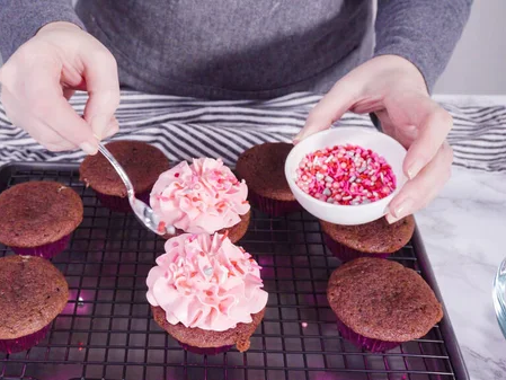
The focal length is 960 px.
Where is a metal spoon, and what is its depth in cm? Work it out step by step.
Position in the image: (135, 203)
Edges: (98, 144), (162, 233)
Span in the image = sqrt((162 - 98)^2 + (233 - 144)^2) = 110 px
Actual span: about 7.1 cm
Distance from the camera = focal length * actual span / span in the image = 960 * 7.1 / 110 = 62.0 cm
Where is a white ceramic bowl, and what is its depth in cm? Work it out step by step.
Position in the image: (338, 139)
Edges: (292, 191), (405, 152)
Span in the image = sqrt((405 - 292)^2 + (191 - 152)^2) = 120 px
Actual span: about 7.6 cm
Distance from the camera = focal length * actual span / span in the image = 960 * 7.6 / 120 = 60.8 cm
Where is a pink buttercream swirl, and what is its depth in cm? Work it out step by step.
Position in the image: (206, 283)
Edges: (150, 270), (267, 297)
Span in the image = sqrt((267 - 150)^2 + (297 - 270)^2) = 120 px
Actual span: about 6.9 cm
Distance from the camera = focal length * actual span / span in the image = 960 * 6.9 / 120 = 55.2 cm
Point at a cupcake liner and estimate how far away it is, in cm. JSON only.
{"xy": [14, 343], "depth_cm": 55.5}
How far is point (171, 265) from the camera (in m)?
0.55
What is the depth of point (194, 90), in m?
0.71
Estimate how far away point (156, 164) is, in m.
0.65
